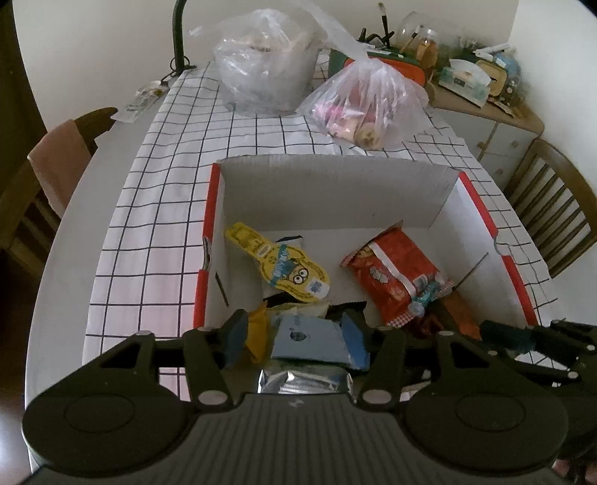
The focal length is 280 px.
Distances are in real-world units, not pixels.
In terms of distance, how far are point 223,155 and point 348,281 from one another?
11.02 inches

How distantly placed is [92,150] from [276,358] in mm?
702

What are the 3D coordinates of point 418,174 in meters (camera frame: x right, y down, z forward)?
(0.137, -0.083, 0.282)

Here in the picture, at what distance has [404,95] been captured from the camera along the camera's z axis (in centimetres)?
38.0

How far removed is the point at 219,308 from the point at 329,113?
0.381 m

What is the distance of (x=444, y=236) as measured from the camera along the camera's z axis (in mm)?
323

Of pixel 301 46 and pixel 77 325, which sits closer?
pixel 77 325

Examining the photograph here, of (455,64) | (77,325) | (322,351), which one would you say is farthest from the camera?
(455,64)

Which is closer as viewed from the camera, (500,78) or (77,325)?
(77,325)

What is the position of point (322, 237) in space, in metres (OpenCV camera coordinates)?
(0.033, -0.013, 0.337)

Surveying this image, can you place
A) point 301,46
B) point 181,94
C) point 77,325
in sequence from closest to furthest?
point 77,325
point 301,46
point 181,94

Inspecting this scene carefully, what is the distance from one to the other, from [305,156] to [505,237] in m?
0.361

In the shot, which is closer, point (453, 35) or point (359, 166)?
point (359, 166)

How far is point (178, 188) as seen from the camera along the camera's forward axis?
1.225 feet

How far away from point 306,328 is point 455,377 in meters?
0.142

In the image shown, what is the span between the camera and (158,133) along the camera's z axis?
1.480 feet

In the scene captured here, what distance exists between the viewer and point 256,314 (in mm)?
234

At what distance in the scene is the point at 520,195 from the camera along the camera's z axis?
832 mm

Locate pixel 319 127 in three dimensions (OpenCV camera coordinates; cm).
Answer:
(4.4, -22.0, 47.0)

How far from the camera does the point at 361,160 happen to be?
0.268 meters

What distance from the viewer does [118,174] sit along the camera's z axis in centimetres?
39.1

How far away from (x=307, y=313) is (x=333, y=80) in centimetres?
38.3

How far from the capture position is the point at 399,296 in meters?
0.257
